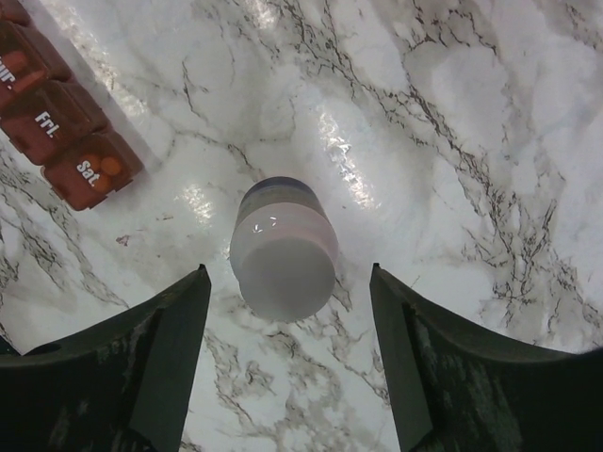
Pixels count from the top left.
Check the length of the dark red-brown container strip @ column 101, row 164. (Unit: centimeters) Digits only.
4.3

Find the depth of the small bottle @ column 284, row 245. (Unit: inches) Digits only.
5.6

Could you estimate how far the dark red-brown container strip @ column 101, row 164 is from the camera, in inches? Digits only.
7.4

